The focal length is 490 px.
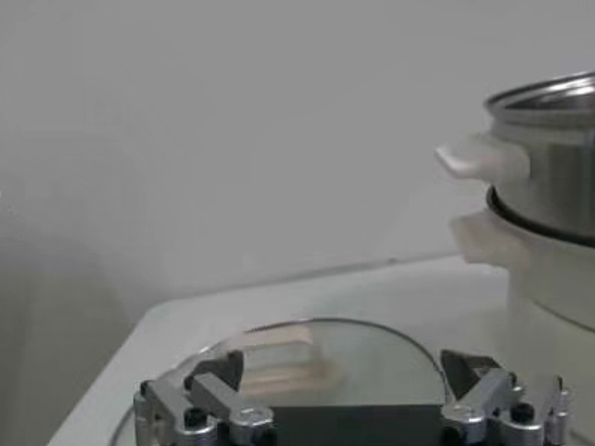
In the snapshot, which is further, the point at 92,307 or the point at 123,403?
the point at 92,307

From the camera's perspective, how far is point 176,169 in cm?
65.4

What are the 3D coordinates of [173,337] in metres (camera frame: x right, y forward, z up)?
(-0.147, 0.584, -0.136)

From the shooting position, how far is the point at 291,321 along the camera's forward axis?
56.9 cm

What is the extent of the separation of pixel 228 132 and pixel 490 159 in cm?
40.2

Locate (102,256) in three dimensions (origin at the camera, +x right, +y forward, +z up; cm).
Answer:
(-27.2, 69.7, -4.7)

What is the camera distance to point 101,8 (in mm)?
600

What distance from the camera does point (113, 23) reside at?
1.981 feet

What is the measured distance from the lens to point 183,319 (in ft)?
2.044

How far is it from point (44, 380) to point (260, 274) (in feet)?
1.279

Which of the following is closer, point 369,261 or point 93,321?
point 369,261

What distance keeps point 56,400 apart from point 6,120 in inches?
16.93

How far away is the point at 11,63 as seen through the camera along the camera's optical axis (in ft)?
2.049

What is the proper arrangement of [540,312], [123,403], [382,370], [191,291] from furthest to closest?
1. [191,291]
2. [123,403]
3. [382,370]
4. [540,312]

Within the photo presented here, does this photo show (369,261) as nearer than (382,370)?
No

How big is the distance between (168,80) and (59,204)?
22.9 centimetres

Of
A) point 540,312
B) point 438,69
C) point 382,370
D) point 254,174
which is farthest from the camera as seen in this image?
point 254,174

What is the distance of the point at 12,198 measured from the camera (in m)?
0.678

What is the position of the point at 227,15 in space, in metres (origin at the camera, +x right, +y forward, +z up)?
(-0.082, 0.594, 0.244)

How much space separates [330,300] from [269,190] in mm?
166

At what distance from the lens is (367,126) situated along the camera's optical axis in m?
0.623

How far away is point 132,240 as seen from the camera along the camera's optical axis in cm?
68.6

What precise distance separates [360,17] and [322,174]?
193 millimetres
